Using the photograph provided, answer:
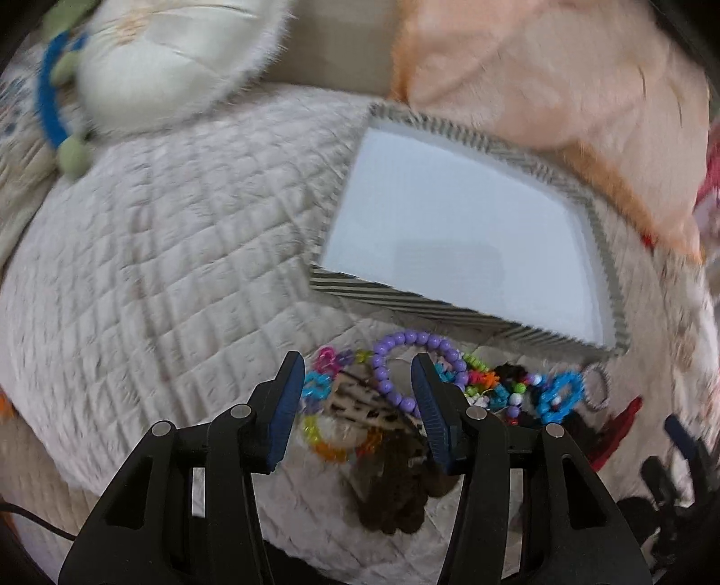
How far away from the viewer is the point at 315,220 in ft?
0.770

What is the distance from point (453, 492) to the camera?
0.507 feet

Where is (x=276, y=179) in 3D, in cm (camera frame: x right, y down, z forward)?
(-7.9, -11.3, 24.9)

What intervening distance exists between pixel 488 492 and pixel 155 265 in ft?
0.853

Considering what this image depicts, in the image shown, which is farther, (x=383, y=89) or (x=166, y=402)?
(x=383, y=89)

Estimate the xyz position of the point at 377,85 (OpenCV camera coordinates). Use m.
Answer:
(0.034, -0.334, 0.352)

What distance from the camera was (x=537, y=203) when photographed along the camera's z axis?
11.42 inches

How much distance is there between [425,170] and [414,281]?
138 mm

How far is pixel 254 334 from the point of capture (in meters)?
0.186

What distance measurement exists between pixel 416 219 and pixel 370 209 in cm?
4.3

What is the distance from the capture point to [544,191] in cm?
29.8

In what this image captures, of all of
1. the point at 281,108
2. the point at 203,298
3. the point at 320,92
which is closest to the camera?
the point at 203,298

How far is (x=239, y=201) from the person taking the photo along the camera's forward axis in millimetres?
232

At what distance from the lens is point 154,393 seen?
0.154 meters

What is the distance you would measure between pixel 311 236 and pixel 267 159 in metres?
0.114

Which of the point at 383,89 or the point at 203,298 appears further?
the point at 383,89

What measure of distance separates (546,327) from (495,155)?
213 mm

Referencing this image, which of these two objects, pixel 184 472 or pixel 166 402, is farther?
pixel 166 402

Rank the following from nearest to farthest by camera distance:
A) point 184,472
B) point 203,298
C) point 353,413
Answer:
point 184,472
point 353,413
point 203,298

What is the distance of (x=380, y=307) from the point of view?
205 millimetres

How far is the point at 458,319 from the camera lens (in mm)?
191

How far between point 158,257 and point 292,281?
127 mm

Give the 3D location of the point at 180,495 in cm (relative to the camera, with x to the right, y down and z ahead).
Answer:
(-4.6, 5.2, 4.7)
